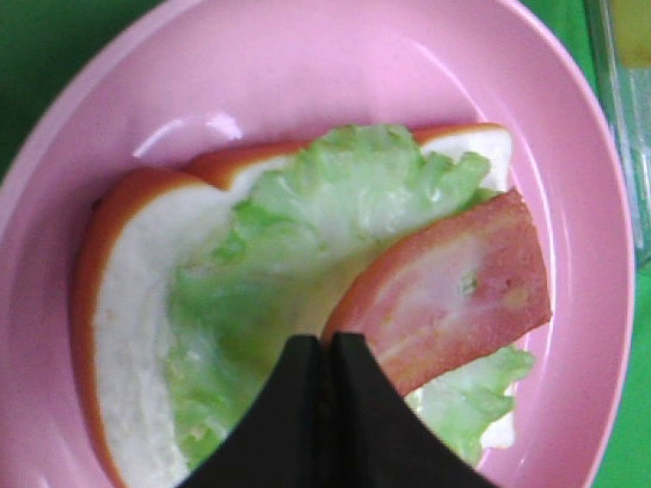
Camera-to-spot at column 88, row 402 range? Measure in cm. Maybe 13.0 centimetres.
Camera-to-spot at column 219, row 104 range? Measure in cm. Maybe 14.6 centimetres.
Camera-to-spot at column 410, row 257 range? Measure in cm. Maybe 14.3 centimetres.
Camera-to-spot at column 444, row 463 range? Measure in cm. Maybe 7.5 centimetres.
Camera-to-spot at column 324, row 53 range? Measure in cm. Maybe 15.9 centimetres.
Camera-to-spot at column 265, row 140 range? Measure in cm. Maybe 15.6 centimetres.
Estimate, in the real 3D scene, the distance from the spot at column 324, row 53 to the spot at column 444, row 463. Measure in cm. About 11.7 centimetres, straight-line.
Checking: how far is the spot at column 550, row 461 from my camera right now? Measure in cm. Approximately 22.1 centimetres.
